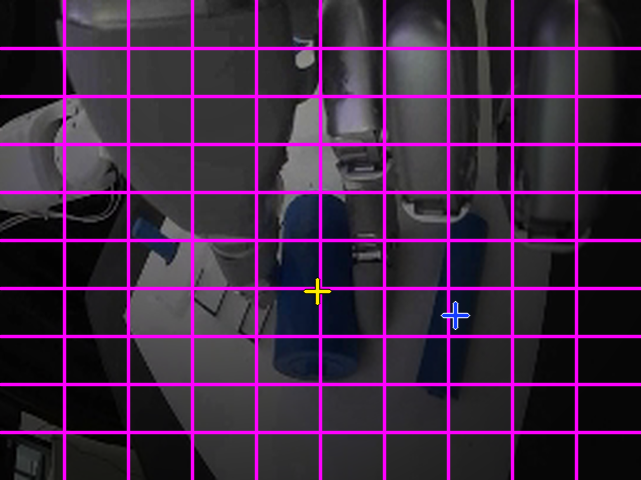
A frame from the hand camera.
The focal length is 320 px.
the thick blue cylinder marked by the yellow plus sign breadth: 1.2 inches
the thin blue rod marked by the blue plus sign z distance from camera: 3.7 inches
